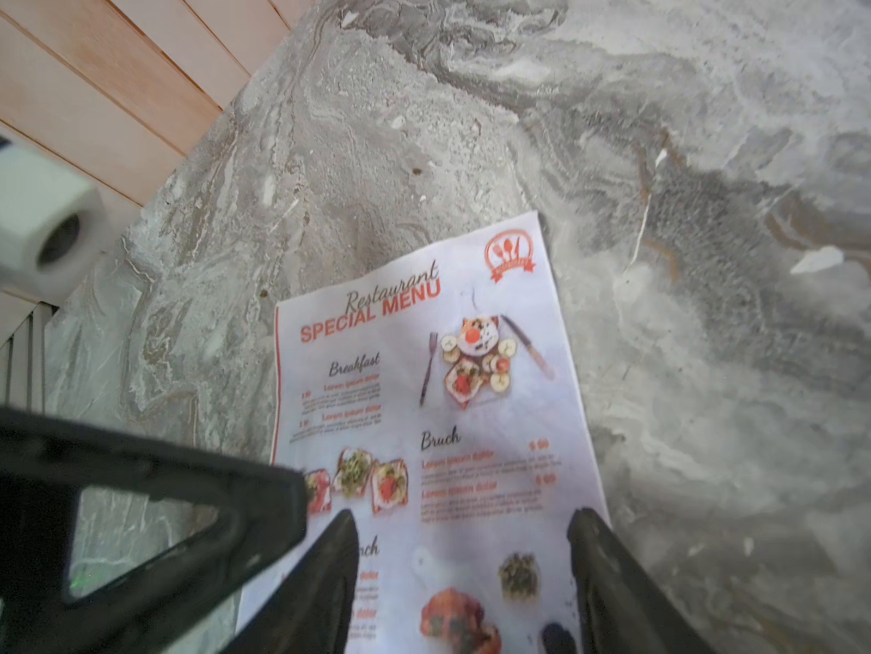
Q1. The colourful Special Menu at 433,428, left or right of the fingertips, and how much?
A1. left by 1.5cm

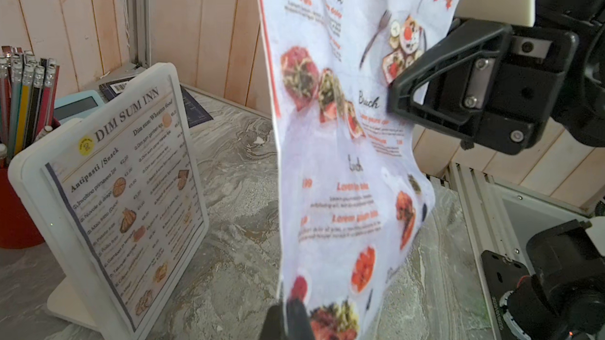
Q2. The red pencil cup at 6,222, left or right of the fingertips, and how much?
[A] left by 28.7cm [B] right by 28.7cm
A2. [A]

